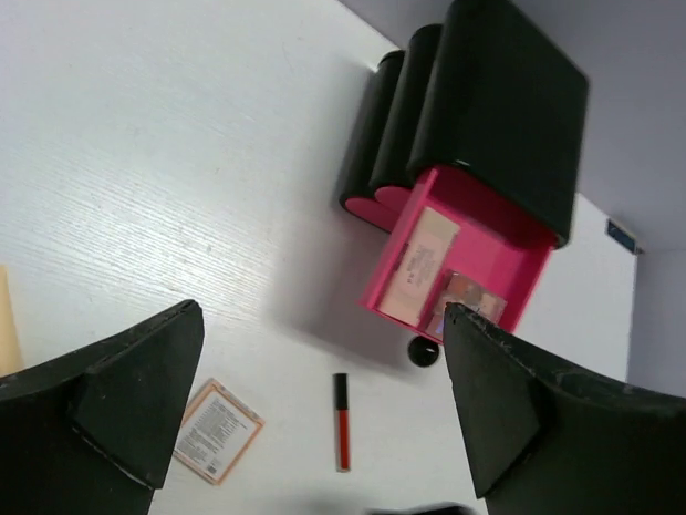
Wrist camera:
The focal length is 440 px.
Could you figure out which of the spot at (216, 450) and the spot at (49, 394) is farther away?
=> The spot at (216, 450).
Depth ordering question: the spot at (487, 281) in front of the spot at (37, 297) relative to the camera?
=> Nope.
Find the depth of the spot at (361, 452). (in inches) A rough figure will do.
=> 19 in.
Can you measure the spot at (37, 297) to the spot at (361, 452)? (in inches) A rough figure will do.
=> 14 in.
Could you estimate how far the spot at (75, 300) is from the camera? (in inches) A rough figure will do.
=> 14 in.
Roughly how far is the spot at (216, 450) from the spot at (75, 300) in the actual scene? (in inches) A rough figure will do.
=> 7 in.
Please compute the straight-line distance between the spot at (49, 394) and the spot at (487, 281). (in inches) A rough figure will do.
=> 17 in.
